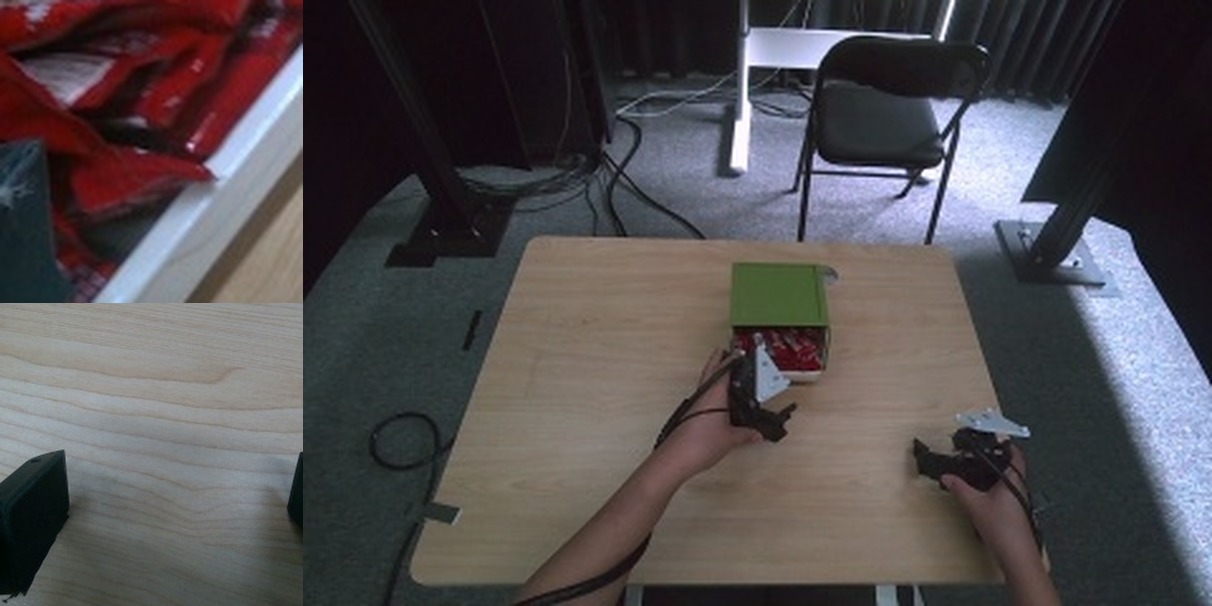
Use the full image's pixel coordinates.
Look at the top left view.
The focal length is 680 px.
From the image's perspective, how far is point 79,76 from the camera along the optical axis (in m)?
0.131

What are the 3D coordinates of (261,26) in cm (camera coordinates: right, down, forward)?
(2.3, -2.6, 13.7)

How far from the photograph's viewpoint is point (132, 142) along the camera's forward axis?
0.132 metres

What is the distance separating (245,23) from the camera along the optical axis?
0.137 m

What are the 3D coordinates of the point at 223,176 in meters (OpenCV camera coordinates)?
(0.014, 0.005, 0.128)

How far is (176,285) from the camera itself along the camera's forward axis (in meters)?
0.132

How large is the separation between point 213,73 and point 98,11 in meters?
0.025

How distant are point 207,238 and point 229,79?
3.2cm

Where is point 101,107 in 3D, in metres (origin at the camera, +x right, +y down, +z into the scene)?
(-0.009, -0.008, 0.131)

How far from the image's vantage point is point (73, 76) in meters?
0.131

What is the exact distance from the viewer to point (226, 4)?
12.9cm

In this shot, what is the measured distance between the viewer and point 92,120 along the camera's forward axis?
132 mm

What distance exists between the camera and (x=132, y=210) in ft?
0.431

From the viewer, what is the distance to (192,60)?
0.430 feet

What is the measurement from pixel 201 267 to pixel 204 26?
48 mm

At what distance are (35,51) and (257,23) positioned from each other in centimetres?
4.4
